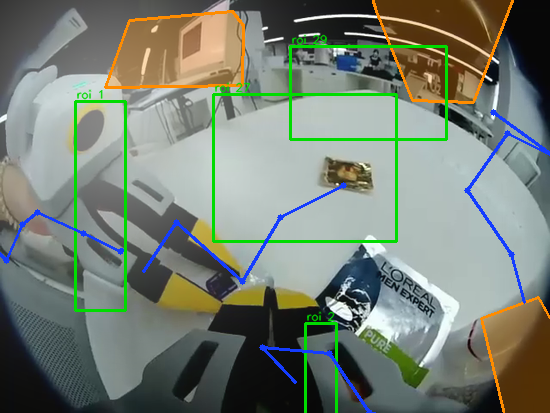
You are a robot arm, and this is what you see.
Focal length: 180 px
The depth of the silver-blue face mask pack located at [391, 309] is 9.4 centimetres.
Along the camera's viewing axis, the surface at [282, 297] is 9.5 centimetres out.
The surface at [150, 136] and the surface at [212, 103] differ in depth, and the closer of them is the surface at [150, 136].
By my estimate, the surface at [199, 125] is 169.5 centimetres from the camera.
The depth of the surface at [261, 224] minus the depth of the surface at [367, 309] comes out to 7.2 centimetres.
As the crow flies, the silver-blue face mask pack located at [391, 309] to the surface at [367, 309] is 1.9 centimetres.
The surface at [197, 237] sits 11.6 centimetres from the camera.
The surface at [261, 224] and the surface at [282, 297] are 8.5 centimetres apart.
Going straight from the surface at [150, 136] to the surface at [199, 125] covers 58.7 centimetres.
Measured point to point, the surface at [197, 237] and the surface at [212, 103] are 196.1 centimetres apart.
